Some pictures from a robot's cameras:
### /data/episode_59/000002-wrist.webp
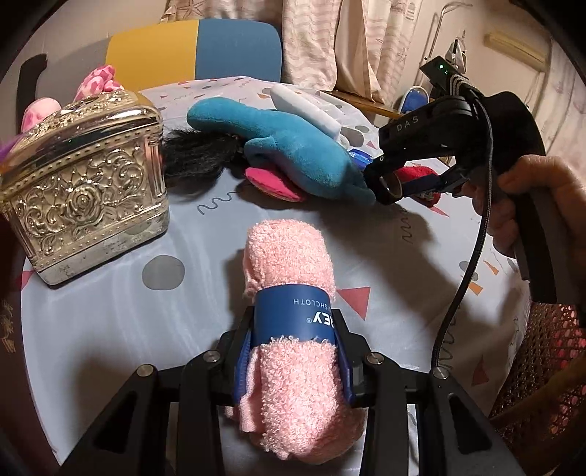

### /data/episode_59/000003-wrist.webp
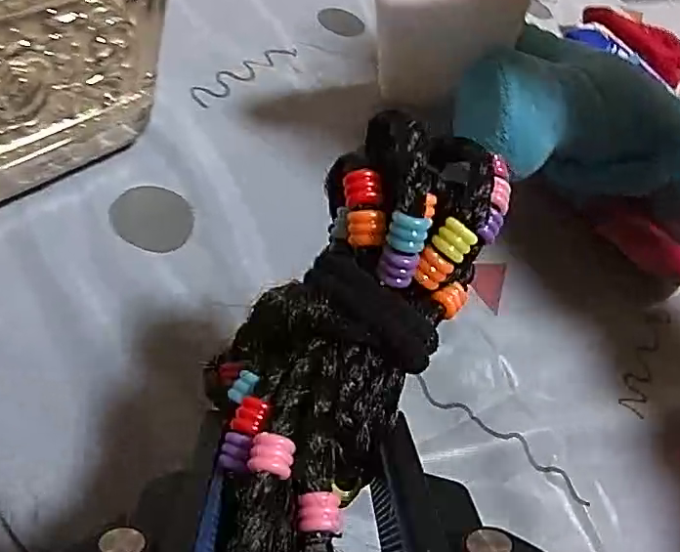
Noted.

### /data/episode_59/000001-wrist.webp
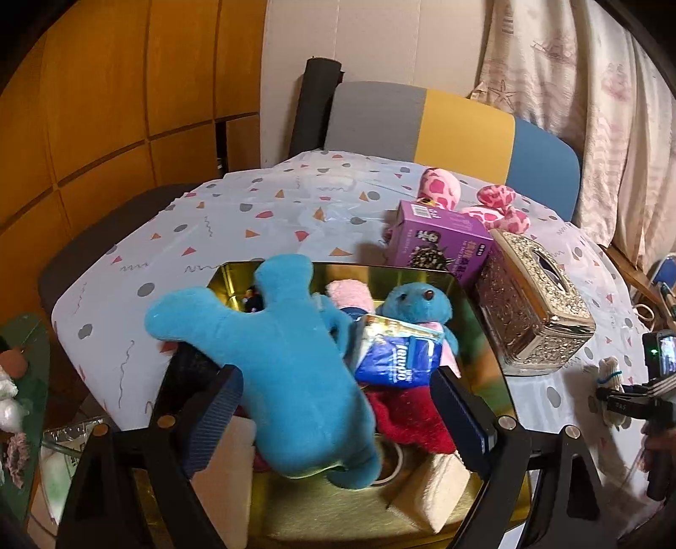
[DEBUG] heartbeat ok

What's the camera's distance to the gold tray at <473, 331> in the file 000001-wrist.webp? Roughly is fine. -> About 242 mm.
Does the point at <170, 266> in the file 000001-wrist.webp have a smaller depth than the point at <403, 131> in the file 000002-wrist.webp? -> No.
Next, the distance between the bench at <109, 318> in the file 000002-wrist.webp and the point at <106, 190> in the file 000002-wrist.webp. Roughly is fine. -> About 76 mm.
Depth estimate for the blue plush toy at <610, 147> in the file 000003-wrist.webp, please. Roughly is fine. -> About 240 mm.
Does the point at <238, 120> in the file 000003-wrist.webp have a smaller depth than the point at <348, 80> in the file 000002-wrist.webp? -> Yes.
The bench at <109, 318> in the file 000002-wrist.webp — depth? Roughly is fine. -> About 99 mm.
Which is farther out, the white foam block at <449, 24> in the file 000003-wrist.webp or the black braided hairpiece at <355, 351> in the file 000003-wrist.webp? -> The white foam block.
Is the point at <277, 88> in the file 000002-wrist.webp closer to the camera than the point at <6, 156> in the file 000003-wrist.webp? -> No.
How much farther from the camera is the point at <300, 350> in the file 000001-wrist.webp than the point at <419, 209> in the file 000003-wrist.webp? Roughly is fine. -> 57 mm.
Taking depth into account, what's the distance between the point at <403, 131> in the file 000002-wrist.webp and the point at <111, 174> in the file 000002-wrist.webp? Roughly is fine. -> About 197 mm.
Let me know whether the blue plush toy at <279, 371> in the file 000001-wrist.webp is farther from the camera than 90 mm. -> Yes.
